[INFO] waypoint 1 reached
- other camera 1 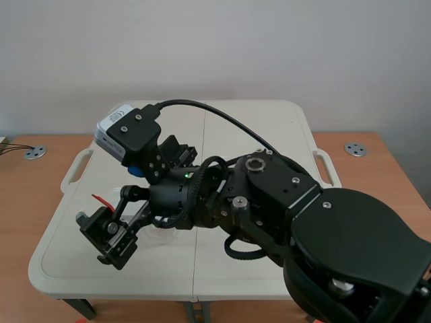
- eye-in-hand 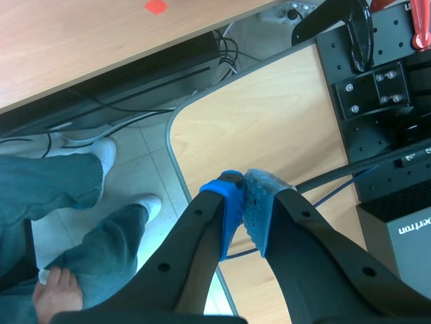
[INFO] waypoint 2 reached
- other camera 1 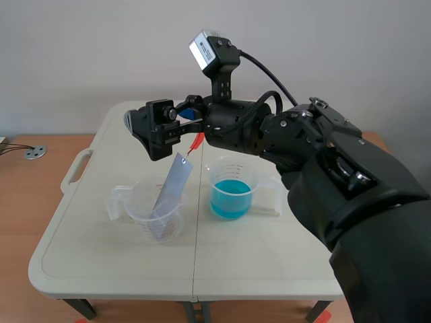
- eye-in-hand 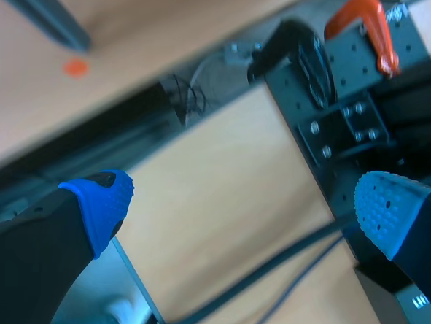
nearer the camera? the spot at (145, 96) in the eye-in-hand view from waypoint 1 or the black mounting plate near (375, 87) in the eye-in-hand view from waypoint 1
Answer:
the black mounting plate near (375, 87) in the eye-in-hand view from waypoint 1
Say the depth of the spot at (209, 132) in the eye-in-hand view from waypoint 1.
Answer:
~406 millimeters
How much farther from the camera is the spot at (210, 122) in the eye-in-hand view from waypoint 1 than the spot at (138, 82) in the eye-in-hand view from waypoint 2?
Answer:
63 millimeters
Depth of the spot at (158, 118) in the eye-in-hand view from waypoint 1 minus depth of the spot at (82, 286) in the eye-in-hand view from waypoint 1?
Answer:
~430 millimeters
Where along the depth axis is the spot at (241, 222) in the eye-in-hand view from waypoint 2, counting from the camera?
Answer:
~332 millimeters
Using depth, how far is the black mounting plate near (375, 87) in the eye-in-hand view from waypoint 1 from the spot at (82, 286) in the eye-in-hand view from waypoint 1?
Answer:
~725 millimeters
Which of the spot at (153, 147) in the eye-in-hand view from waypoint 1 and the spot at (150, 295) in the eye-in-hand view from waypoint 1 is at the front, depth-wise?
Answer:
the spot at (150, 295) in the eye-in-hand view from waypoint 1
